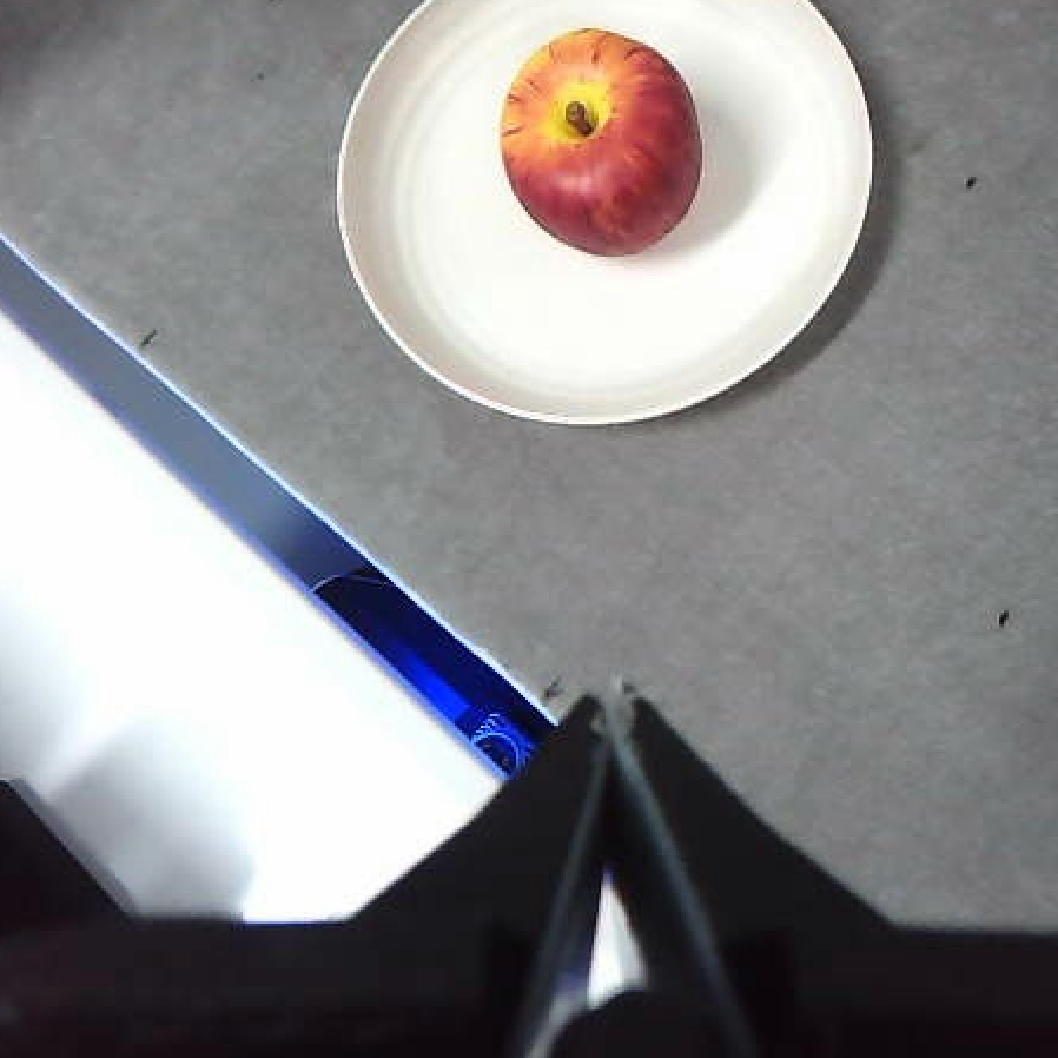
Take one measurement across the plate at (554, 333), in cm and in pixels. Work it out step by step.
True size: about 20.2 cm
Edge pixels: (338, 187), (868, 187)
Size in pixels = 868 - 338 = 530 px
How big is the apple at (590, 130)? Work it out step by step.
True size: about 7.4 cm
Edge pixels: (524, 64), (679, 219)
Size in pixels = sqrt((679 - 524)^2 + (219 - 64)^2) = 219 px
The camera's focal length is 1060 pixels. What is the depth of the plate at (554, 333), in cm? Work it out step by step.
Distance = focal length * true size / size in pixels = 1060 * 20.2 / 530 = 40.4 cm
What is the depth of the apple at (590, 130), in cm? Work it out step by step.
Distance = focal length * true size / size in pixels = 1060 * 7.4 / 219 = 35.8 cm
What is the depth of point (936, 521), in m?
0.382
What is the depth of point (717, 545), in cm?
39.0
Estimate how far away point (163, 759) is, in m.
0.397
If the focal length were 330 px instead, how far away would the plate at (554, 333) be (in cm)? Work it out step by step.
Distance = focal length * true size / size in pixels = 330 * 20.2 / 530 = 12.6 cm
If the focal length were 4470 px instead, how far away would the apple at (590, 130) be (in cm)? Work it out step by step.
Distance = focal length * true size / size in pixels = 4470 * 7.4 / 219 = 151.0 cm
